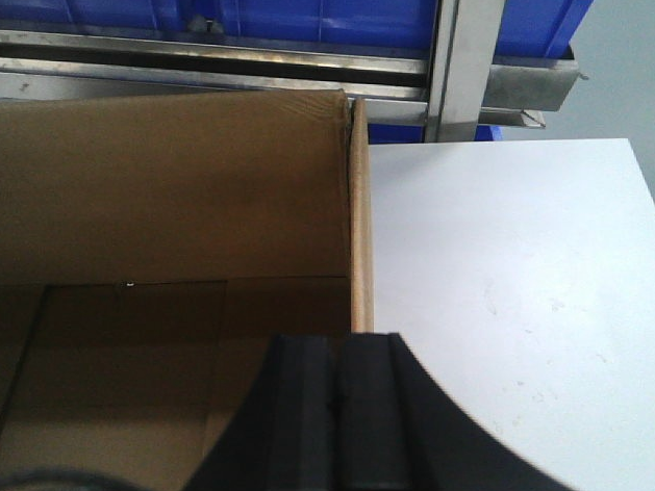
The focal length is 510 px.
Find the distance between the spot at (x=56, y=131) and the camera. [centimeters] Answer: 32.5cm
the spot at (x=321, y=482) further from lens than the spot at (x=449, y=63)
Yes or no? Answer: no
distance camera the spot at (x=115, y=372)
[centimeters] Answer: 47.0cm
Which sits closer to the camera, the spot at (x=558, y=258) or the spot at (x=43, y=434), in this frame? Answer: the spot at (x=43, y=434)
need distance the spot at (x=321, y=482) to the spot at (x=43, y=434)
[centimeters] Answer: 46.5cm
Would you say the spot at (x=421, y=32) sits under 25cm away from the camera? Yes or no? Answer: no
